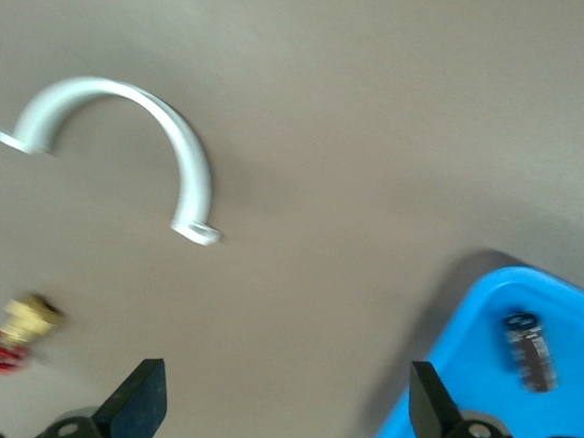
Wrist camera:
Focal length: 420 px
Is the clamp at pixel (190, 162) nearer to the camera than pixel (112, 401), or the other way round?
pixel (112, 401)
Distance of pixel (15, 60) from the lens?
36.9 cm
What's the depth to pixel (485, 165)?
31.9 cm
What is the distance between the camera and pixel (312, 66)?
32.5 cm
Which is closer to the camera if you compare pixel (249, 337) and pixel (533, 123)?
pixel (533, 123)
Distance of pixel (249, 337) relative to the clamp at pixel (190, 162)?
17.3 cm
